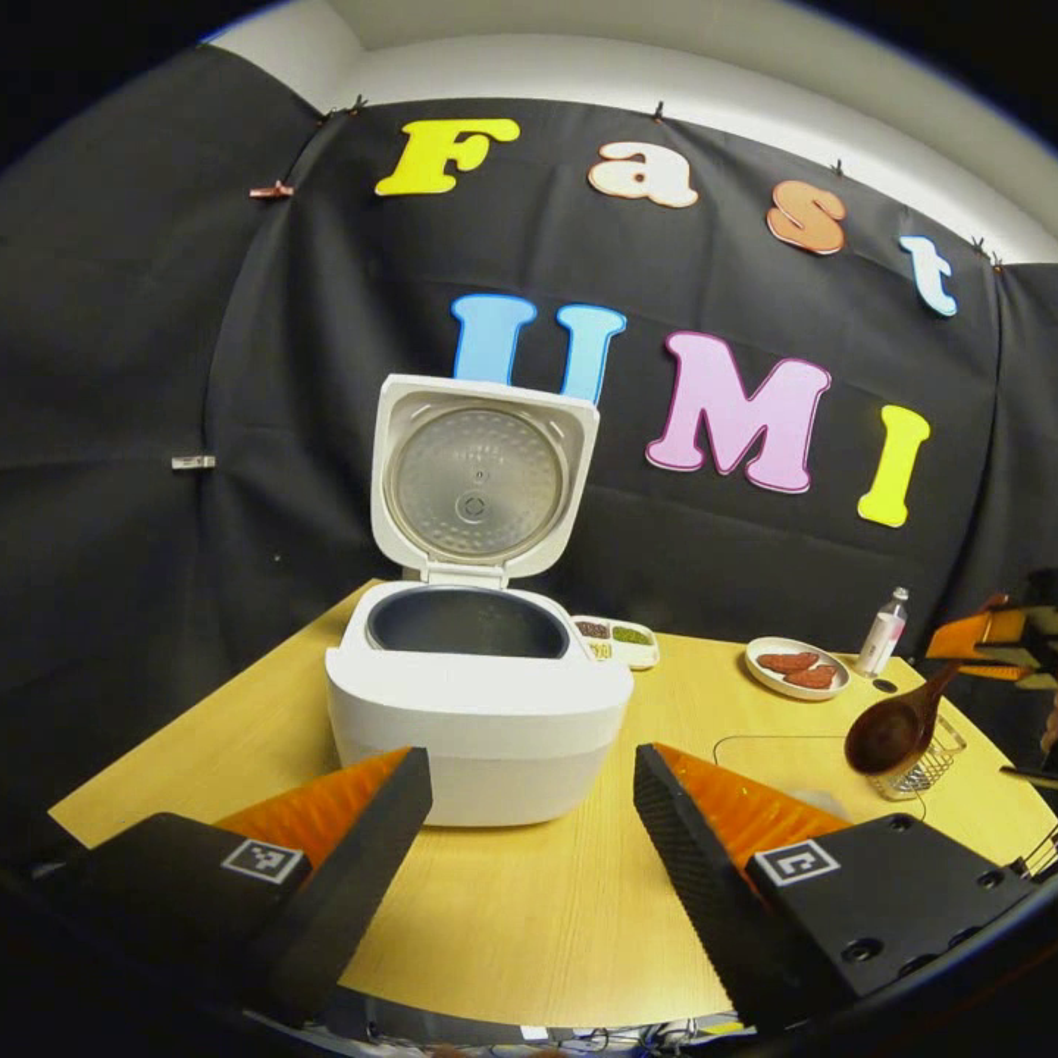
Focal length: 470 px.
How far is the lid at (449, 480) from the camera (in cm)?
52.4
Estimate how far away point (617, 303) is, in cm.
73.7
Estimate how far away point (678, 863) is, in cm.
9.0
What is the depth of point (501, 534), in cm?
54.3
